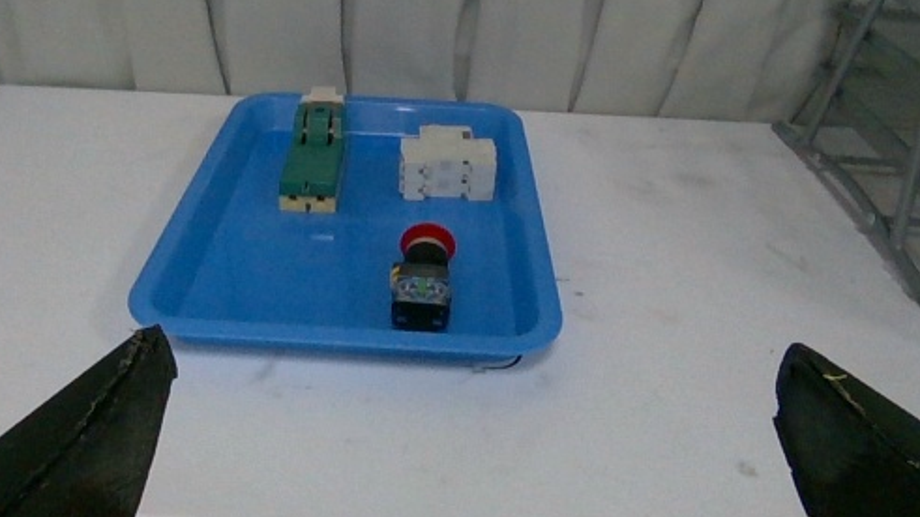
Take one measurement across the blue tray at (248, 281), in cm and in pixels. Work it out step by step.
Actual span ≈ 26.1 cm
Edges: (176, 209), (546, 240)
Span in the image = √((546 − 176)² + (240 − 209)²) = 371 px
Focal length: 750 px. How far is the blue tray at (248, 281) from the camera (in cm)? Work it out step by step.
Distance from the camera = focal length × actual span / span in the image = 750 × 26.1 / 371 = 52.8 cm
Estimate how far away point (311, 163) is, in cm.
59.5
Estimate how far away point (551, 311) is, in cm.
45.7
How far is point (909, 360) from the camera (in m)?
0.470
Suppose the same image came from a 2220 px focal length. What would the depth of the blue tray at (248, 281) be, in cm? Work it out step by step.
Distance from the camera = focal length × actual span / span in the image = 2220 × 26.1 / 371 = 156.2 cm
